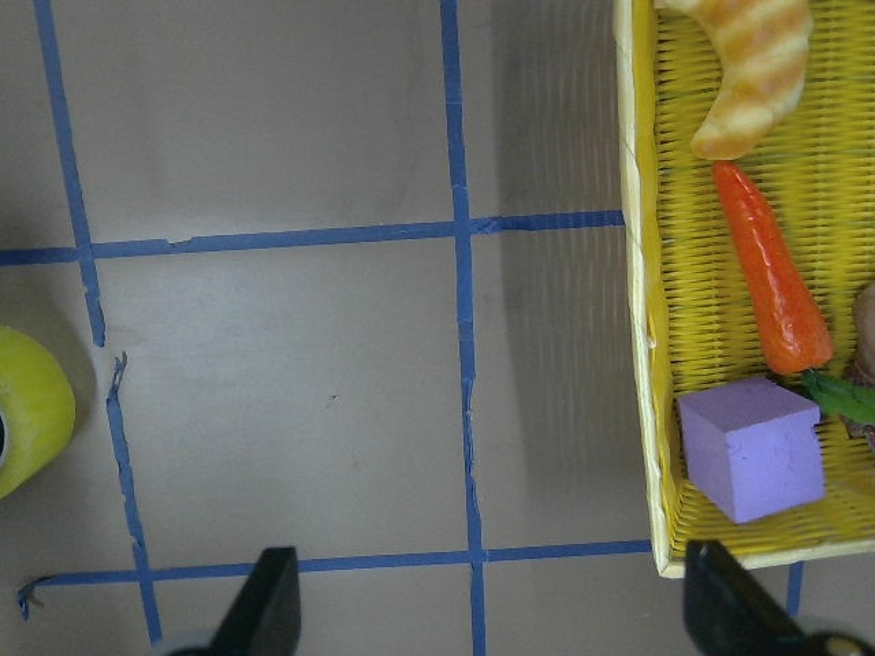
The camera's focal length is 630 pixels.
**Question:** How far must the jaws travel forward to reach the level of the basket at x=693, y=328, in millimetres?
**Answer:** 261mm

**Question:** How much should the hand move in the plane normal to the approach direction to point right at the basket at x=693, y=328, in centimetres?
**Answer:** right 15.4cm; up 3.4cm

